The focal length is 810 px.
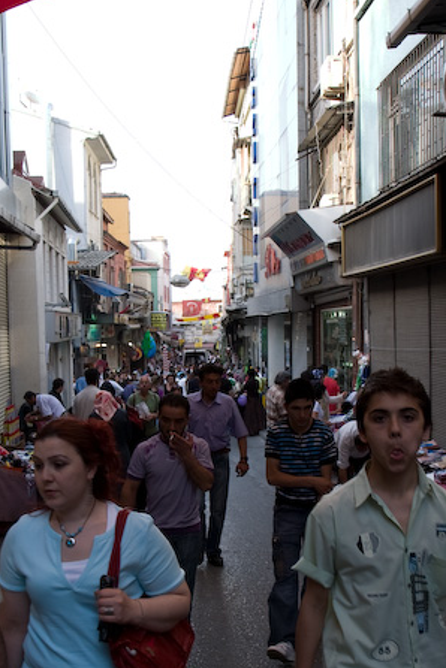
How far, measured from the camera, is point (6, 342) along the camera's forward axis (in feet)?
63.7

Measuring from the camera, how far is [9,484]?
882 centimetres

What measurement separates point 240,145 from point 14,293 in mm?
26144

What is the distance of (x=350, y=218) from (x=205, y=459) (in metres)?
10.1

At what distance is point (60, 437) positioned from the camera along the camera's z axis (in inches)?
103

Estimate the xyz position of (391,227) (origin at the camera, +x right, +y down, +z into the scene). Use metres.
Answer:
(2.46, -1.55, 12.08)

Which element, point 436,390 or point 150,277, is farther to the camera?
point 150,277

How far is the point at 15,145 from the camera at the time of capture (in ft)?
109

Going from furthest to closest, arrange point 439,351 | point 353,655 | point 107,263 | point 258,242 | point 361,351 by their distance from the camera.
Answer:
point 107,263 → point 258,242 → point 361,351 → point 439,351 → point 353,655

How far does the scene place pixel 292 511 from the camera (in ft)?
17.0

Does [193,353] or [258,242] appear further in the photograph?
[193,353]

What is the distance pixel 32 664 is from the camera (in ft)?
8.22

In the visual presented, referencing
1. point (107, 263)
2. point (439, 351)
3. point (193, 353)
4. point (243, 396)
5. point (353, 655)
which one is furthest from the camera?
point (193, 353)

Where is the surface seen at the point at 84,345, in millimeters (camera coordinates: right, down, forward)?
(-5742, 505, 33551)

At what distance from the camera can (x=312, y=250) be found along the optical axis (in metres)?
19.7

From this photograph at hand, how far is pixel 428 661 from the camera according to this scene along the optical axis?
2455 mm

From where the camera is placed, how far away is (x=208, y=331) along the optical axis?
79295 millimetres

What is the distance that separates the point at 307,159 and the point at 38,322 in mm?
8558

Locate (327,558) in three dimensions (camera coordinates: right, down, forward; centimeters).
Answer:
(33, 71, 252)

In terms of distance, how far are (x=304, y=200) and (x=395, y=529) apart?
20494mm

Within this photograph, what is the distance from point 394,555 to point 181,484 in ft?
8.69

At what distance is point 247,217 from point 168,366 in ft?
52.8

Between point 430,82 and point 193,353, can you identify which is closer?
point 430,82
